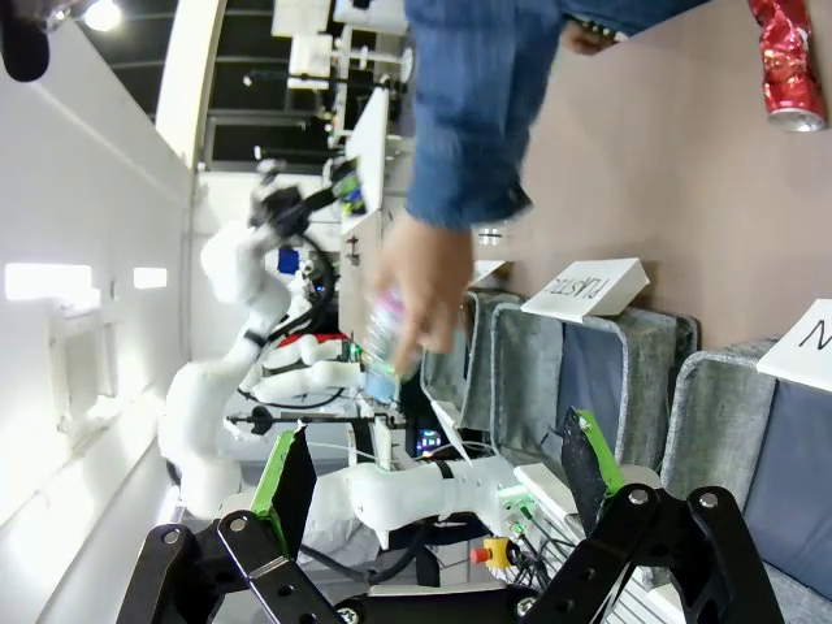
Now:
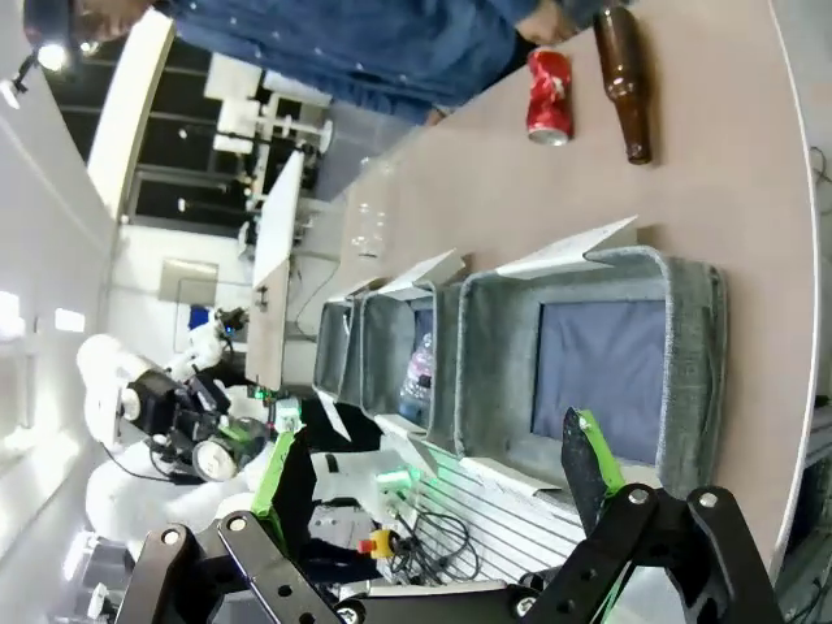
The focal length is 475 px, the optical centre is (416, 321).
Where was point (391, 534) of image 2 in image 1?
[510, 545]
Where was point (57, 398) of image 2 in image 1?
[143, 358]
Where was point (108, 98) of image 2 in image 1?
[169, 49]
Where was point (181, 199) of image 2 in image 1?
[256, 147]
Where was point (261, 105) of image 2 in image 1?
[334, 39]
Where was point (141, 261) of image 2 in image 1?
[222, 207]
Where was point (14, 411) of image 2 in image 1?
[95, 382]
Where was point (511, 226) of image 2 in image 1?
[723, 239]
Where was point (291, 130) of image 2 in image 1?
[369, 61]
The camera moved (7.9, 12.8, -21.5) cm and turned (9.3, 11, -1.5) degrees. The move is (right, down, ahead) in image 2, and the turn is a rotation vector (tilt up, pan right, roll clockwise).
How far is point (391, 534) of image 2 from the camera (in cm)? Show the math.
In image 1: (510, 545)
Lens distortion: too large to triangulate
Depth by eye ≈ 113.6 cm
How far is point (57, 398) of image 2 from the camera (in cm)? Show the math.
In image 1: (143, 358)
Lens distortion: too large to triangulate
Depth by eye ≈ 326.2 cm
